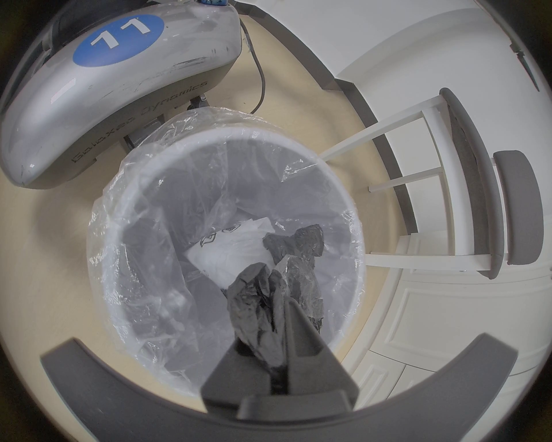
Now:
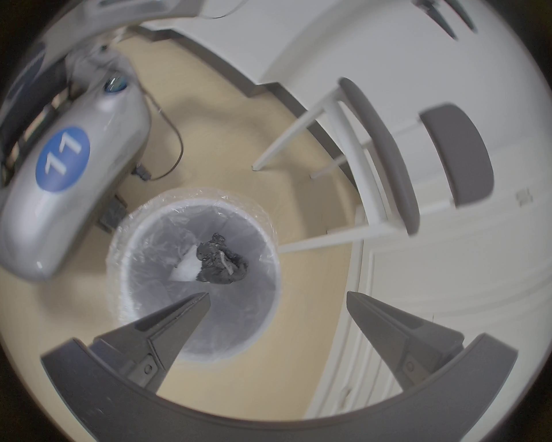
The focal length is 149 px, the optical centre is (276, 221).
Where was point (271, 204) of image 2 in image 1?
hidden
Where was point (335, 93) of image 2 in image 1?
[435, 101]
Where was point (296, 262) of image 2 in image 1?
hidden
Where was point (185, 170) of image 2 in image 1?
hidden
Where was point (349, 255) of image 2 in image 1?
[381, 285]
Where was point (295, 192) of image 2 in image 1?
[352, 200]
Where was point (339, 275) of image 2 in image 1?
[366, 304]
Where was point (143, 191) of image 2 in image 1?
hidden
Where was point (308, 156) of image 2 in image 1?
[369, 167]
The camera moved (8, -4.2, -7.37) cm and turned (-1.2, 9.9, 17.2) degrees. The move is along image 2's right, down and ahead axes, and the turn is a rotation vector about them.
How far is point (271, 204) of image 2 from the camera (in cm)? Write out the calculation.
In image 1: hidden, so can't triangulate
Estimated depth ≈ 58.5 cm
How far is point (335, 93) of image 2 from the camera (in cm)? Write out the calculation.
In image 1: (435, 101)
Lens distortion: too large to triangulate
Estimated depth ≈ 27.1 cm
